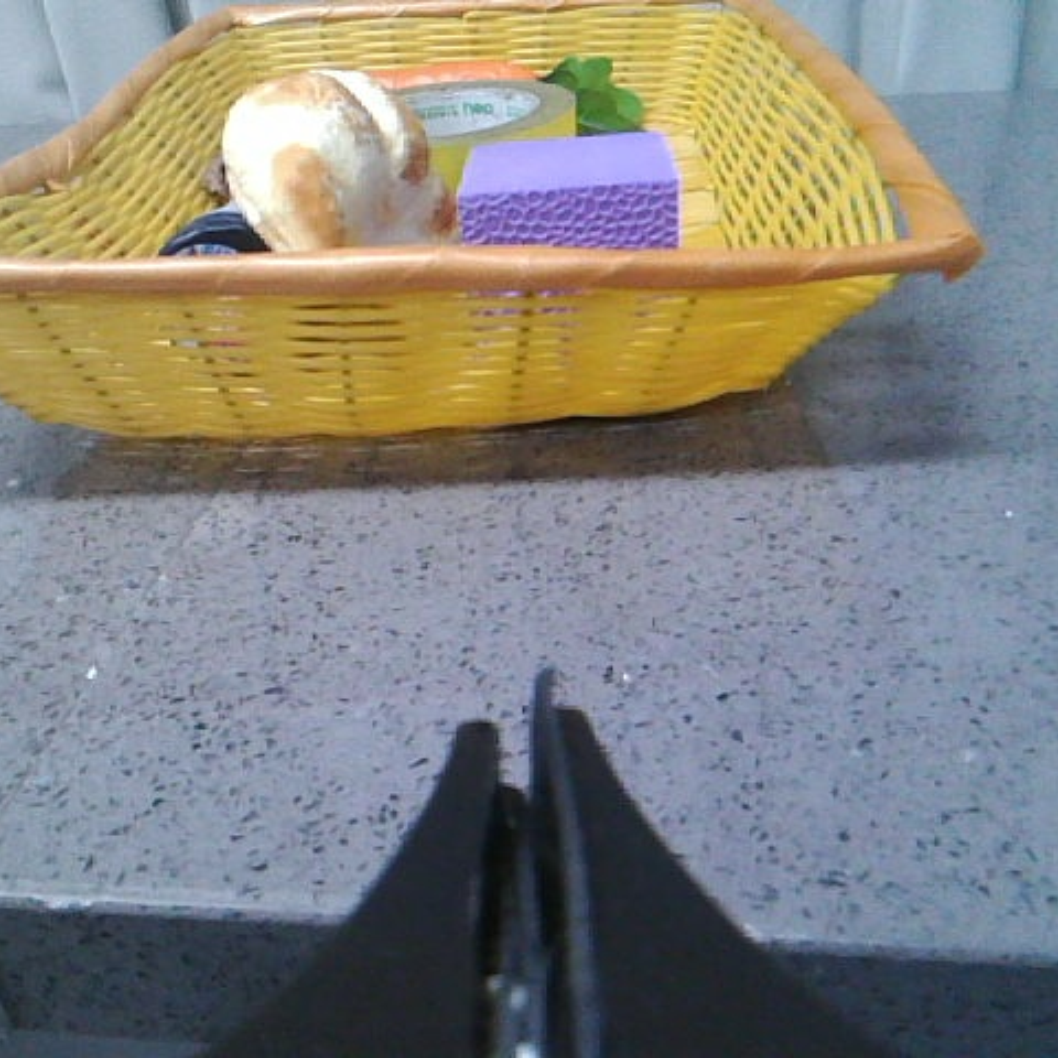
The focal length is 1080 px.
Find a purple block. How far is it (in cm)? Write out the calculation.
Location: (571, 192)
Edge pixels: (458, 197), (679, 189)
Span in the image = √((679 − 458)² + (197 − 189)²) = 221 px
Physical span ≈ 5.9 cm
Distance from the camera = focal length × physical span / span in the image = 1080 × 5.9 / 221 = 28.8 cm
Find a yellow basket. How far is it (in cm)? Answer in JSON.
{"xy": [382, 355], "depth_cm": 28.1}
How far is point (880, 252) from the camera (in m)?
0.257
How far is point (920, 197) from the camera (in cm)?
28.5
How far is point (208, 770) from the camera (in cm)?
21.1
